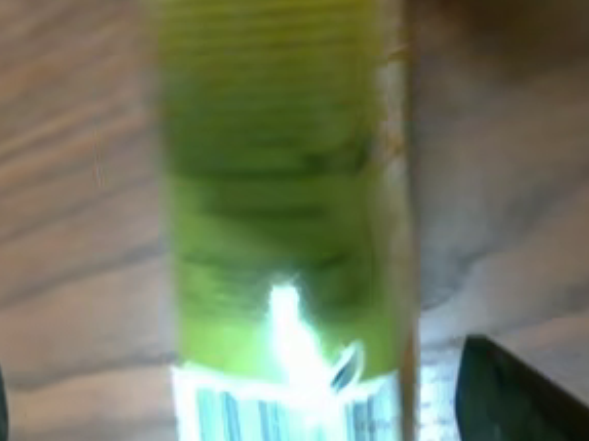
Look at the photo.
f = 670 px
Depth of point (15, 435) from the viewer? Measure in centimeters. 19.3
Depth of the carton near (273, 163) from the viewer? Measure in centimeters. 9.1
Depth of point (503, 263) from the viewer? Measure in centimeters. 15.6
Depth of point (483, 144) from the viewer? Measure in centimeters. 14.7
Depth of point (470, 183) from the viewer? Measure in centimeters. 15.1
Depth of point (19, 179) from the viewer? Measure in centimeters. 16.4
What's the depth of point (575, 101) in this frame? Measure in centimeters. 14.2
